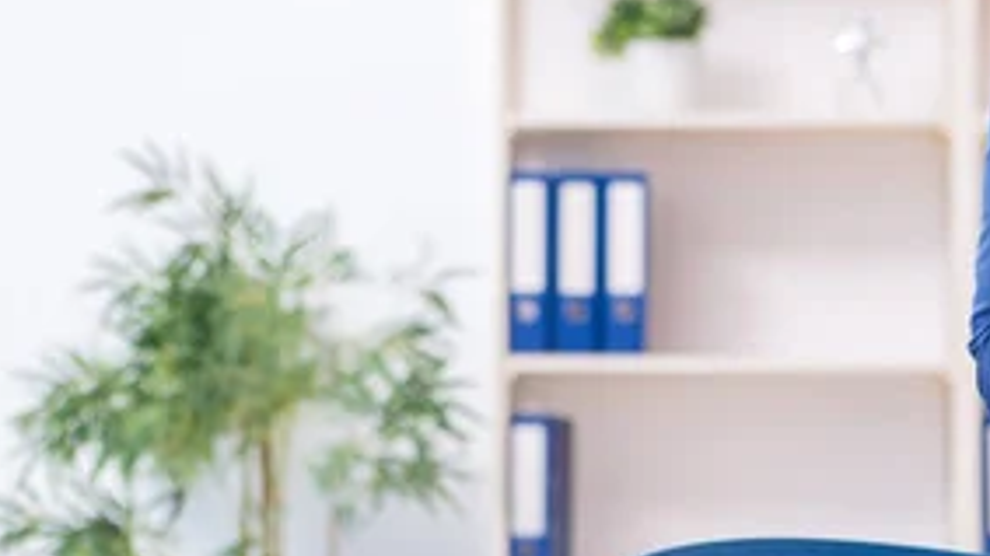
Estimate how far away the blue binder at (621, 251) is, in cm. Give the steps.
Edge pixels: (625, 173), (625, 352)
Physical size ≈ 27.3 cm
Size in the image = 352 − 173 = 179 px
Focal length ≈ 4110 px
Depth = focal length × physical size ÷ size in the image = 4110 × 27.3 ÷ 179 = 626.8 cm
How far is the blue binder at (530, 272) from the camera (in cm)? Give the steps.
Edge pixels: (530, 170), (530, 352)
Physical size ≈ 27.6 cm
Size in the image = 352 − 170 = 182 px
Depth = focal length × physical size ÷ size in the image = 4110 × 27.6 ÷ 182 = 623.3 cm
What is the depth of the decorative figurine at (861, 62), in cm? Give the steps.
Edge pixels: (857, 18), (860, 119)
Physical size ≈ 16.1 cm
Size in the image = √((860 − 857)² + (119 − 18)²) = 101 px
Depth = focal length × physical size ÷ size in the image = 4110 × 16.1 ÷ 101 = 655.2 cm
